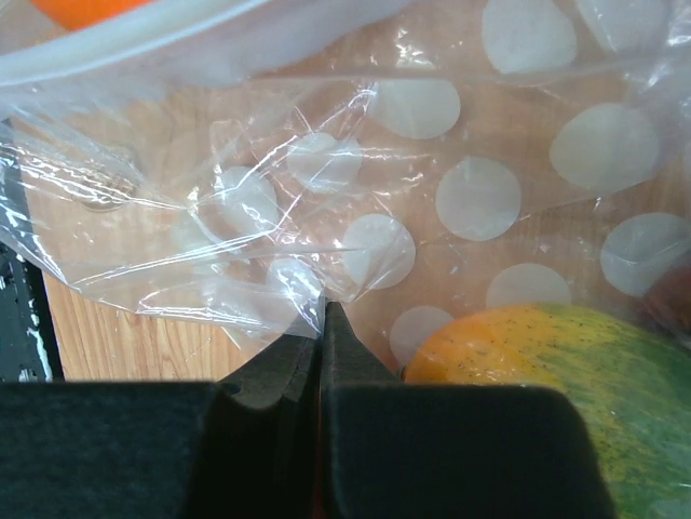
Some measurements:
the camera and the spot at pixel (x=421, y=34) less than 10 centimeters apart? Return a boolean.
false
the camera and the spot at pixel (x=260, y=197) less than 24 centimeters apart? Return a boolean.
true
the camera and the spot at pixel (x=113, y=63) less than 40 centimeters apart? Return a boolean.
true
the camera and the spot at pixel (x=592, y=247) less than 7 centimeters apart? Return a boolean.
false
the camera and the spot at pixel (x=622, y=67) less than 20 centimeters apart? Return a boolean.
true
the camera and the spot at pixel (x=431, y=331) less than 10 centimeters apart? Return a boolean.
false
